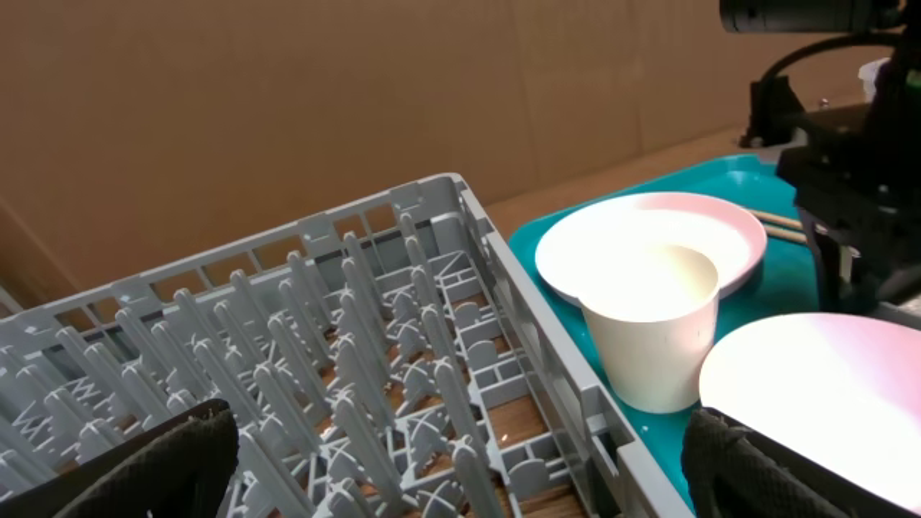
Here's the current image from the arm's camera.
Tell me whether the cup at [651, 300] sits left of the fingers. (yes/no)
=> no
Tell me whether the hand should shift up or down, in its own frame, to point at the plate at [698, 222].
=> down
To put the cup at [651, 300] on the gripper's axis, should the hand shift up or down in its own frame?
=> down
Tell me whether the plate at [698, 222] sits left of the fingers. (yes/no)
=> no
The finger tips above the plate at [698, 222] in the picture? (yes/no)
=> no
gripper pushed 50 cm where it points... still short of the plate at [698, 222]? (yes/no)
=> no
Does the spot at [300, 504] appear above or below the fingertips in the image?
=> below
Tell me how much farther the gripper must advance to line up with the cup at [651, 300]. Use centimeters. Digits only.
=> 17.2
